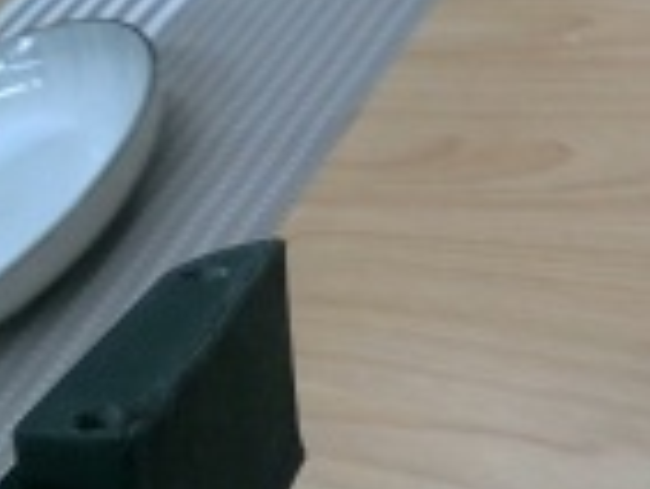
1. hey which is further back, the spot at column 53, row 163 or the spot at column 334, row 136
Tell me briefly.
The spot at column 53, row 163 lies farther out.
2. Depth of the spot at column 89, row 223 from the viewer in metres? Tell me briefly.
The depth is 0.372 metres.
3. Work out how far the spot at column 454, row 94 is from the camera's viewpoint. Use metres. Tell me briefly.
The depth is 0.346 metres.
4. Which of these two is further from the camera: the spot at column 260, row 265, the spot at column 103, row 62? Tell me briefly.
The farther one is the spot at column 103, row 62.
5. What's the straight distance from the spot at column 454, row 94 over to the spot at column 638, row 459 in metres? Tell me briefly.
Roughly 0.165 metres in a straight line.
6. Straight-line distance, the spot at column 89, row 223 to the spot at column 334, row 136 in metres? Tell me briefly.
Around 0.089 metres.
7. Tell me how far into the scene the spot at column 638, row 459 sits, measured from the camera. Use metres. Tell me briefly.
The depth is 0.218 metres.
